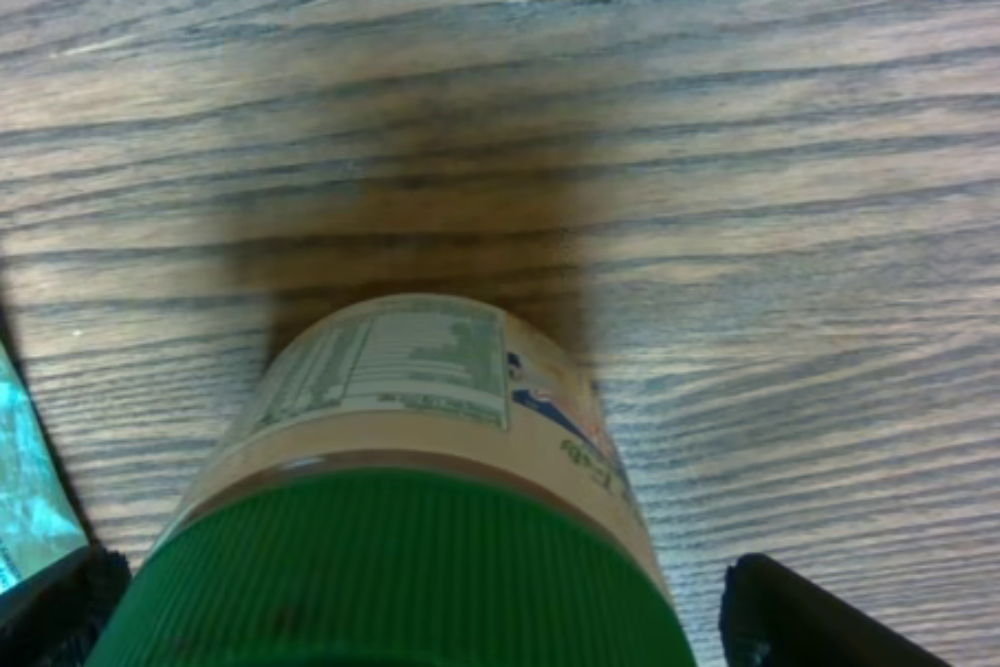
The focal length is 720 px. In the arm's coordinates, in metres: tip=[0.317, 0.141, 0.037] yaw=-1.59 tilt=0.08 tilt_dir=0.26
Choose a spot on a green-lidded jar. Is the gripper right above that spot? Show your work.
Green-lidded jar: pixel (399, 573)
Where the gripper would land: (435, 427)
Offset right in the image ≈ -0.001 m
Offset up in the image ≈ 0.025 m, after correcting for the viewing angle (in raw pixels, the point is below the landing spot)
Image right, in the arm's axes = (cos(yaw), sin(yaw)) = (cos(-1.59), sin(-1.59)) = (-0.019, -1.000)
Image up, in the arm's axes = (-sin(yaw), cos(yaw)) = (1.000, -0.019)
Move = offset right × image right + offset up × image up = -0.001 × (-0.019, -1.000) + 0.025 × (1.000, -0.019) = (0.025, 0.001) m
Target = tip + move = (0.317, 0.141) + (0.025, 0.001) = (0.342, 0.142) m
Distance to move = √(0.025² + 0.001²) = 0.025 m
Lined up (within 0.02 m)? 0.025 ≥ 0.02, so no
